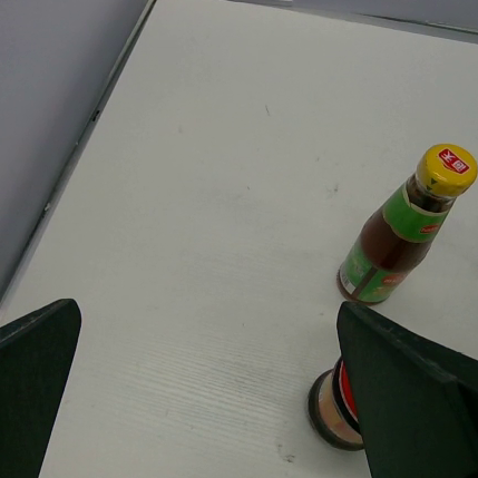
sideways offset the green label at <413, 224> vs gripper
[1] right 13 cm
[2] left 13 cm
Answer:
[1]
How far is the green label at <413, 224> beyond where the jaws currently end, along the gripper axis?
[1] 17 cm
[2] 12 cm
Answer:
[2]
